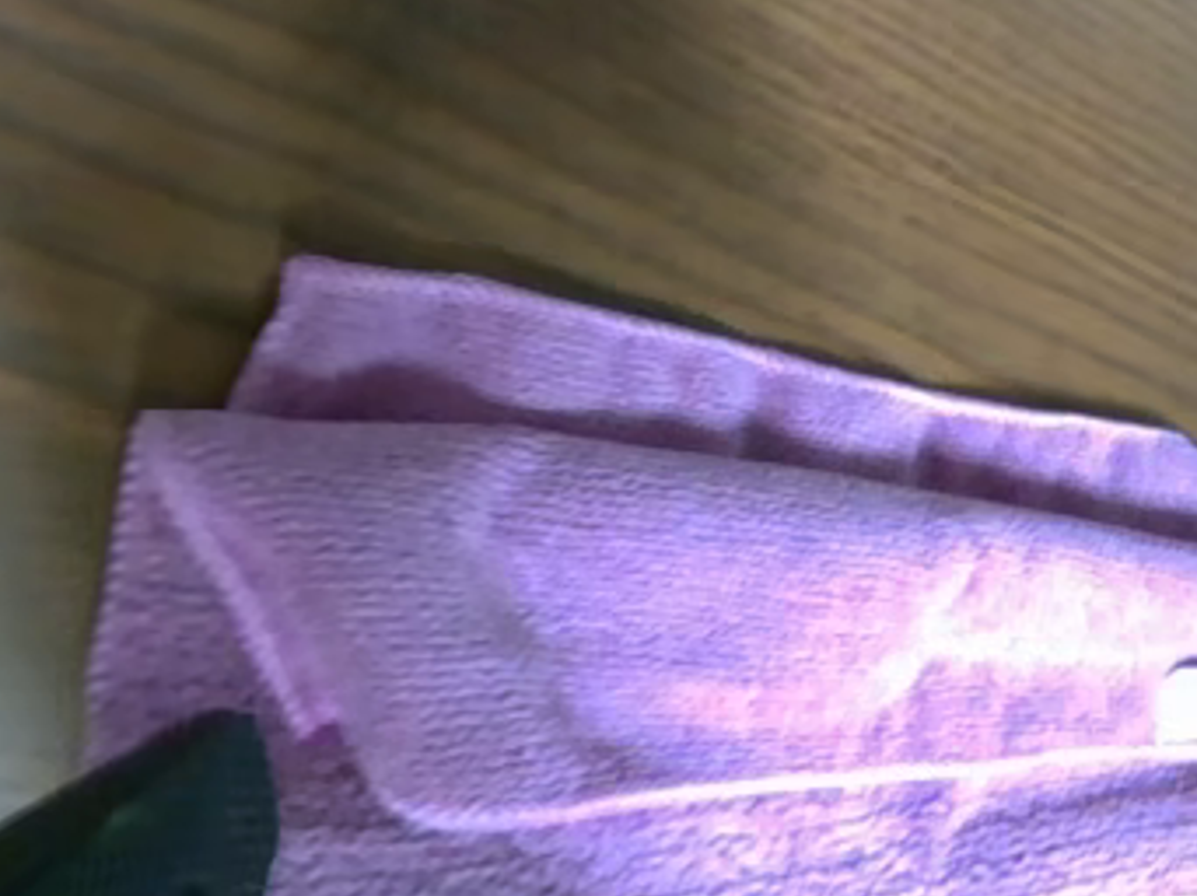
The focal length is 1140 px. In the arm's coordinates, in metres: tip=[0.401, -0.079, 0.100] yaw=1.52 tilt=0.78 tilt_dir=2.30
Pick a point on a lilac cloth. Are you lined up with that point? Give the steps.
Lilac cloth: at (754, 659)
Where the gripper would land if lowered straight down: (396, 629)
Offset right in the picture ~ 0.067 m
Offset up in the picture ~ -0.012 m
Picture right, in the arm's axes = (cos(yaw), sin(yaw)) = (cos(1.52), sin(1.52)) = (0.051, 0.999)
Picture up, in the arm's axes = (-sin(yaw), cos(yaw)) = (-0.999, 0.051)
Move = offset right * picture right + offset up * picture up = 0.067 * (0.051, 0.999) + (-0.012) * (-0.999, 0.051) = (0.015, 0.066) m
New position = tip + move = (0.401, -0.079) + (0.015, 0.066) = (0.416, -0.013) m
Distance to move = sqrt(0.015**2 + 0.066**2) = 0.068 m
Lined up (within 0.02 m)? 0.068 >= 0.02, so no
